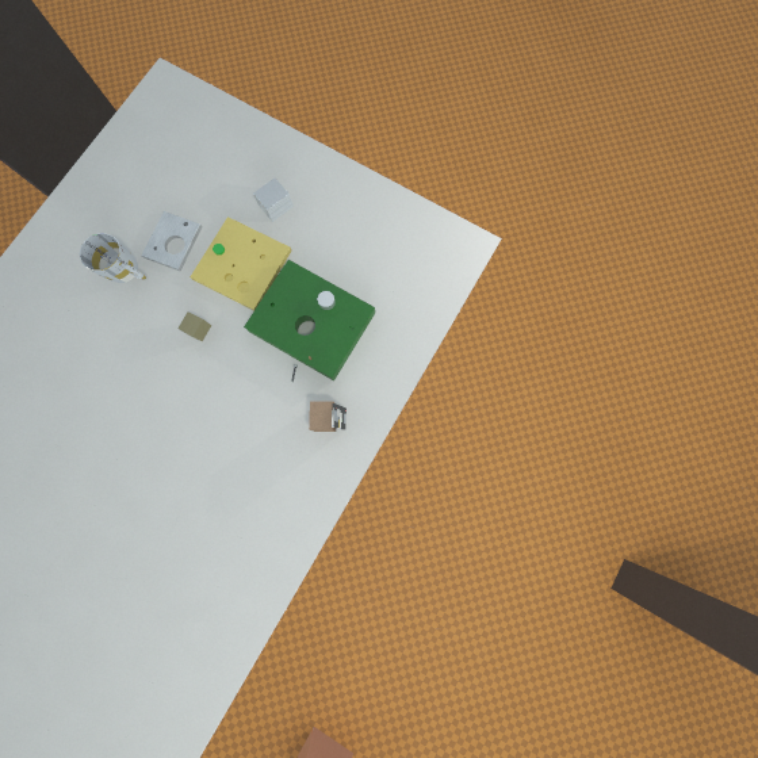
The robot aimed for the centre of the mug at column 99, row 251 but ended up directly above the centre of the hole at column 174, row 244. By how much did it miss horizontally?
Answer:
12.1 centimetres
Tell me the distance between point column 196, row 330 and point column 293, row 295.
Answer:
20.0 centimetres
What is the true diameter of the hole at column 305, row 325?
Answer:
4.1 centimetres
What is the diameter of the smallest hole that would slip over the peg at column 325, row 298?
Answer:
3.3 centimetres
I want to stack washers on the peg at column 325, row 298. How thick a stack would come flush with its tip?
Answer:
1.8 centimetres
